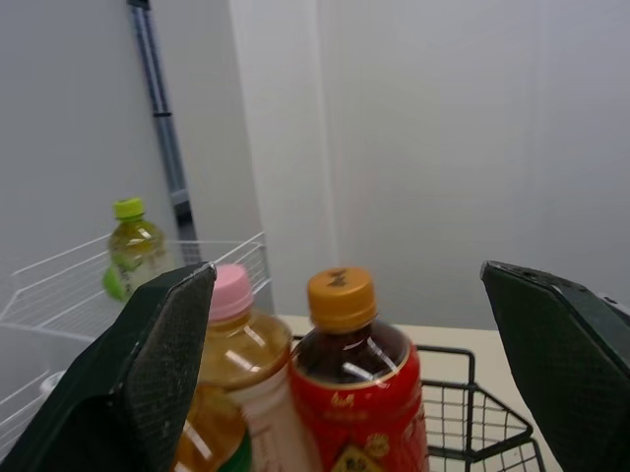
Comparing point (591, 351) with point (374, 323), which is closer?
point (591, 351)

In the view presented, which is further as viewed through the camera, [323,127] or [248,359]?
[323,127]

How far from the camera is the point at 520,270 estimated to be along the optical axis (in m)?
0.087

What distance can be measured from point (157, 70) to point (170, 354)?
3.284 feet

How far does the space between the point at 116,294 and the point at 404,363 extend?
444mm

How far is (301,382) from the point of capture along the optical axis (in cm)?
16.7

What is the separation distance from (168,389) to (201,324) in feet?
0.067

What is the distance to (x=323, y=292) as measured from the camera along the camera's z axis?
0.154 meters

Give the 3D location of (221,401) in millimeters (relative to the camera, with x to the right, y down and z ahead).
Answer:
(-41, 72, 167)

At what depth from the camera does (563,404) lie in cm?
7.0

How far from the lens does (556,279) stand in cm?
7.7

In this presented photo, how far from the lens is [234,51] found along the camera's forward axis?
77.2cm

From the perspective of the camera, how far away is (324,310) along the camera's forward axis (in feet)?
0.503

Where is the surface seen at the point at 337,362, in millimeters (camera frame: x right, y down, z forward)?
(9, 53, 162)

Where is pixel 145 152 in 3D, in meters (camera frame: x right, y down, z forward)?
(-0.389, -0.192, 0.873)

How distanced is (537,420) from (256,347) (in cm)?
12.3

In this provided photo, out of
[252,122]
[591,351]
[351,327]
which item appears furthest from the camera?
[252,122]

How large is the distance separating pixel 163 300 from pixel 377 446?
4.88 inches

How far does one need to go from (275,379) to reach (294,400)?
0.044ft

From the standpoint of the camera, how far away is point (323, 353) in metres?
0.168

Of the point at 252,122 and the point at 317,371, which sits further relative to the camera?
the point at 252,122

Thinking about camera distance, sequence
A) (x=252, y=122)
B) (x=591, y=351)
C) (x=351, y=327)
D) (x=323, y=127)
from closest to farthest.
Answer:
(x=591, y=351)
(x=351, y=327)
(x=252, y=122)
(x=323, y=127)

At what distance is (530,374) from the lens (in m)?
0.081
